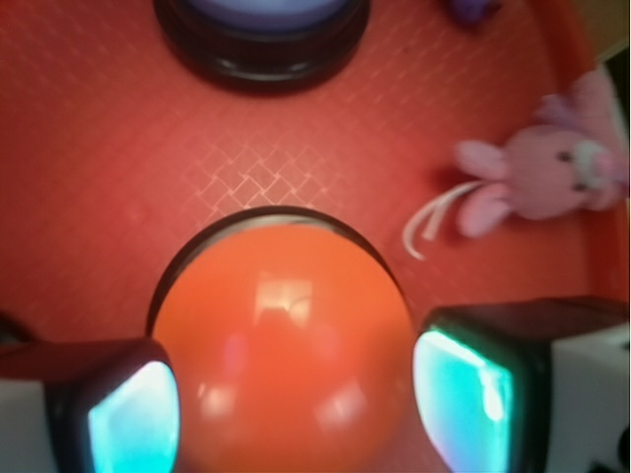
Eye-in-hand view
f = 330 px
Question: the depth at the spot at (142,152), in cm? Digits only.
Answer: 11.9

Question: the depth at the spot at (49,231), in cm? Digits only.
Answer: 11.1

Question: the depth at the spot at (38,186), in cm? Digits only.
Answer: 11.3

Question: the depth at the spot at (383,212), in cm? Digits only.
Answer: 12.8

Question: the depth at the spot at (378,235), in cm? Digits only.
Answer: 12.6

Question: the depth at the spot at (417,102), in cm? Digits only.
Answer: 13.6

